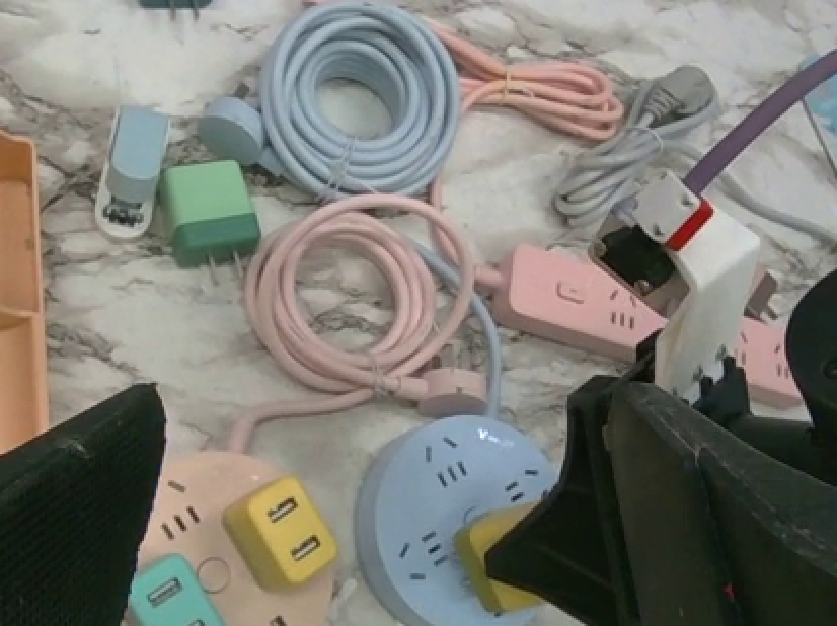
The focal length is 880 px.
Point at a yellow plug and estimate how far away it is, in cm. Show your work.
Pixel: (274, 523)
Edge pixels: (255, 492), (307, 579)
Size in pixels = √((307 - 255)² + (579 - 492)²) = 101 px
Real size ≈ 4.0 cm
Distance = focal length × real size / size in pixels = 880 × 4.0 / 101 = 34.9 cm
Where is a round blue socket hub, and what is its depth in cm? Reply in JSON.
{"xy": [461, 468], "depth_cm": 43.9}
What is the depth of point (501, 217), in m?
0.537
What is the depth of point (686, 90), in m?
0.579
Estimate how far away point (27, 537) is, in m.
0.097
